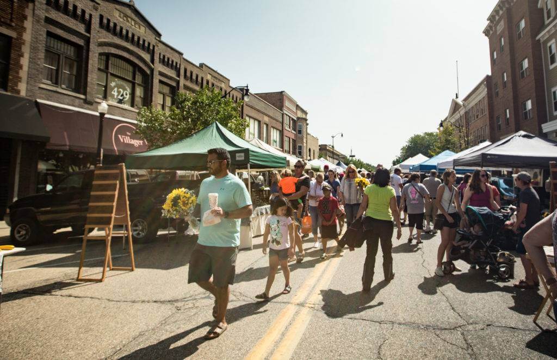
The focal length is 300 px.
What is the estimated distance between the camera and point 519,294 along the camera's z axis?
4426mm

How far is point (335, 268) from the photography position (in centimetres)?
580

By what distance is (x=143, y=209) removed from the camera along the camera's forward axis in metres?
8.78

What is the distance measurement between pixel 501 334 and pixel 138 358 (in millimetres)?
3712

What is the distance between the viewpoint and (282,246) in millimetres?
4406

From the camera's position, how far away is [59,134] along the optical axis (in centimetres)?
1391

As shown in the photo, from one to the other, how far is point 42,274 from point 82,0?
16.4 metres

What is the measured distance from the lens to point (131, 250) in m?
5.82

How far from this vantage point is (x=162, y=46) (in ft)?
70.6

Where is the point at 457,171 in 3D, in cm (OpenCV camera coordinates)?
(1381, -67, 2339)

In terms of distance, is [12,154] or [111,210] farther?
[12,154]

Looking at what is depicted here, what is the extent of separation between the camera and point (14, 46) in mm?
13250

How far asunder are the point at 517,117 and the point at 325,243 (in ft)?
98.8

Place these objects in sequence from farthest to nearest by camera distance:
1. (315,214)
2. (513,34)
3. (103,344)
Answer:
(513,34), (315,214), (103,344)

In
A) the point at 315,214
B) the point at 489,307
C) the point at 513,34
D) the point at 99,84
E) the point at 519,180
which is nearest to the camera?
the point at 489,307

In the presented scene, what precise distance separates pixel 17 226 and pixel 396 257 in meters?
10.3

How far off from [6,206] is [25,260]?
8.19 meters

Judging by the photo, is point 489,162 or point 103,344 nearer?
point 103,344

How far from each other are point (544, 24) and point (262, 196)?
28600 mm

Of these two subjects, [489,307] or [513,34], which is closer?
[489,307]

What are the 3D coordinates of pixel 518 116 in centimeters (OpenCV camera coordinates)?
(2171, -570, 2744)

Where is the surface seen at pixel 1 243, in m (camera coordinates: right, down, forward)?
(-8.14, 1.87, 8.91)

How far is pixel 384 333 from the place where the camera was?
3.26m
